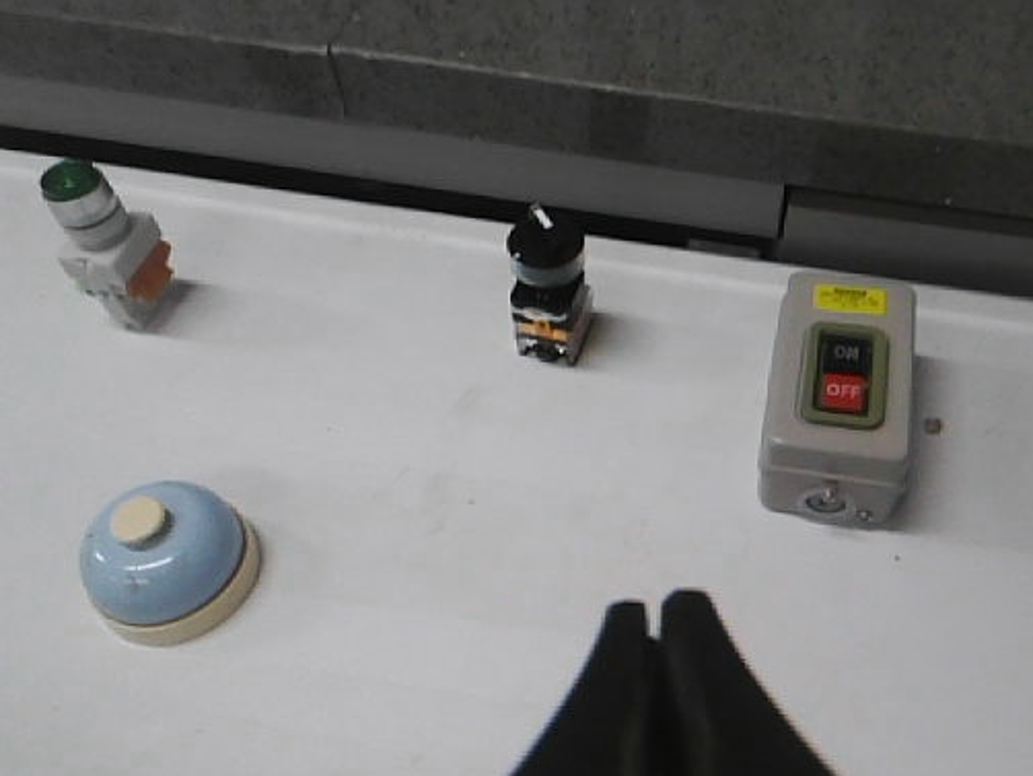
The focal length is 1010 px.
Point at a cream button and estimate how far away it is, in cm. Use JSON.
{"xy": [143, 515], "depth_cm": 37.9}
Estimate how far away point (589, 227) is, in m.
0.559
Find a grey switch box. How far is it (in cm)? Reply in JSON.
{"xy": [836, 427], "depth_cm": 40.2}
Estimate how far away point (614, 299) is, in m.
0.516
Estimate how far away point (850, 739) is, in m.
0.374
